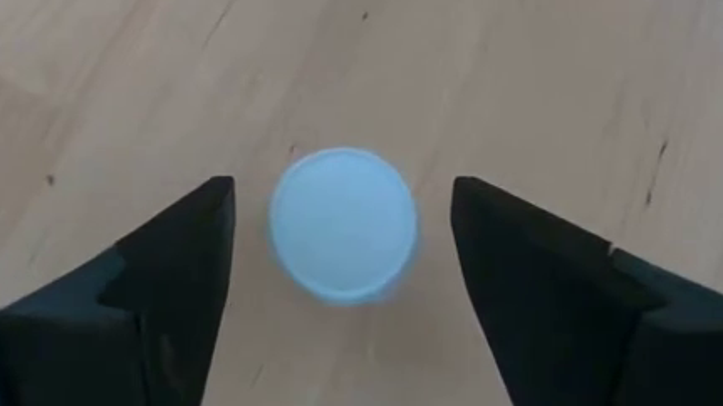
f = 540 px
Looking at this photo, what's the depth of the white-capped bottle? ~3.7in
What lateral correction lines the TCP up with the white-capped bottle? left by 0.1in
